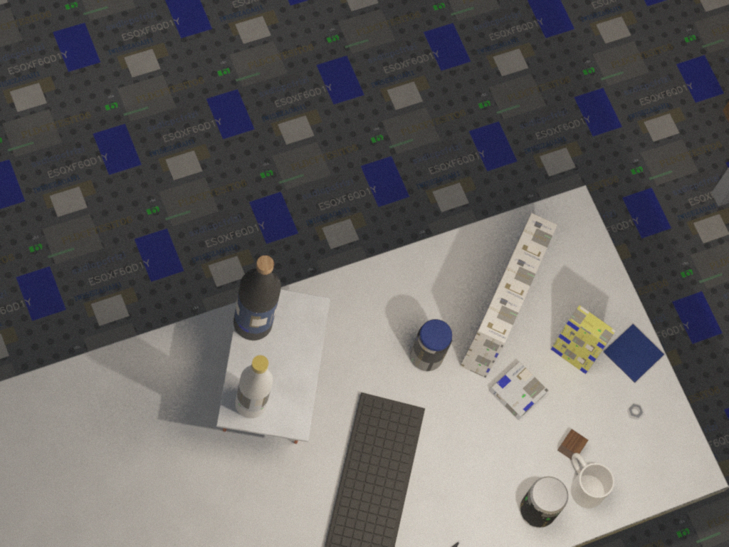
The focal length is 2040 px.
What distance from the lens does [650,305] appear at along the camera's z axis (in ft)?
16.98

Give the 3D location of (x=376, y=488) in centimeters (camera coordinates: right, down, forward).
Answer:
(2.4, 41.3, 391.9)

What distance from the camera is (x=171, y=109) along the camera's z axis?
17.109 feet

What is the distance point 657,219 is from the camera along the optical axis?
5.27m

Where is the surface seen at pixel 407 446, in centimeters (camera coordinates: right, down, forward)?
(8.4, 33.6, 395.9)

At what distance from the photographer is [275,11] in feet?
17.58

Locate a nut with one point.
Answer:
(637,409)

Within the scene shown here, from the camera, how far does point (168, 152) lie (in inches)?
203.47

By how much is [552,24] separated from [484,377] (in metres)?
1.67

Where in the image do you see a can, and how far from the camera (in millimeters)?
(544,501), 3853 millimeters

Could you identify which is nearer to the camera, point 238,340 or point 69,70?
point 238,340

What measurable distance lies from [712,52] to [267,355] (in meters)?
2.08

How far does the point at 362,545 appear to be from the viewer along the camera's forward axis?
387.3 cm

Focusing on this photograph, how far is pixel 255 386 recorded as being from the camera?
12.119 feet

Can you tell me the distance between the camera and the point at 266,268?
143.01 inches

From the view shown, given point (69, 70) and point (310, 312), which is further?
point (69, 70)

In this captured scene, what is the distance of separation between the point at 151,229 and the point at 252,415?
135.3 centimetres

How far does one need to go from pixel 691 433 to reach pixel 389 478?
623 mm

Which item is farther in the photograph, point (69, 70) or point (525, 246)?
point (69, 70)
